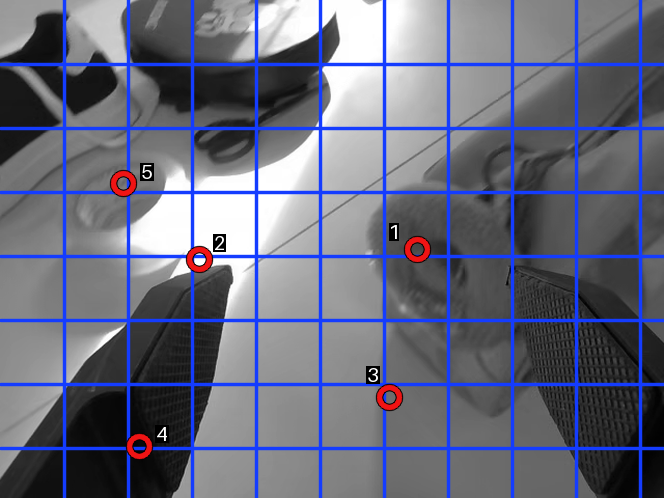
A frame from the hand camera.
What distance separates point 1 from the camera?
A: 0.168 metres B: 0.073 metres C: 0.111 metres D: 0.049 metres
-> A: 0.168 metres
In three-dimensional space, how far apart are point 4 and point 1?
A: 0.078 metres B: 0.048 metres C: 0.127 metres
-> C: 0.127 metres
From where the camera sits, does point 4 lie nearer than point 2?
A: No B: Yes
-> B: Yes
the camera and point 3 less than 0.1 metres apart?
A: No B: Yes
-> A: No
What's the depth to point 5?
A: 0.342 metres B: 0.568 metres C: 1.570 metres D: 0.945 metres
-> A: 0.342 metres
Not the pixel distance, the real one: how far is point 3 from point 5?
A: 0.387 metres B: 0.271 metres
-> B: 0.271 metres
